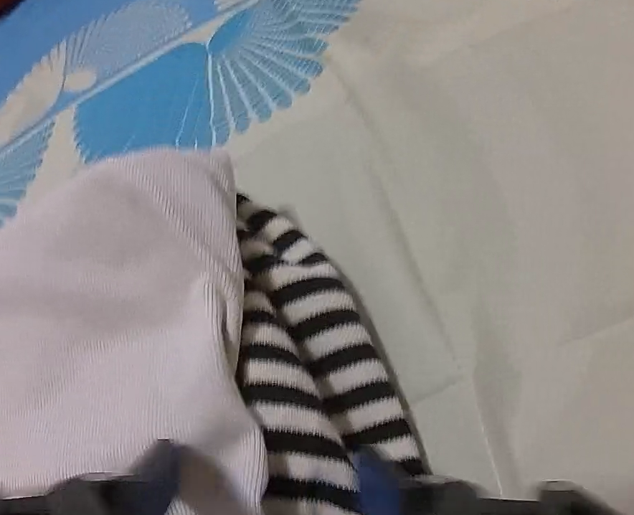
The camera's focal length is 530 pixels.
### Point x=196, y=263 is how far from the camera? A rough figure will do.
7 inches

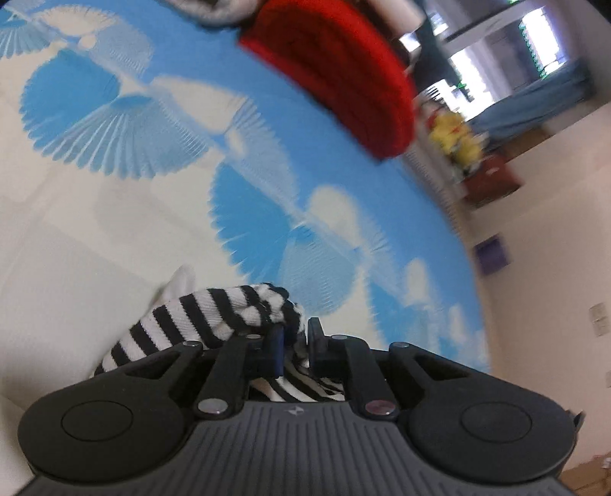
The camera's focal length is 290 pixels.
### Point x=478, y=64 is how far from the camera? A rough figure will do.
59 inches

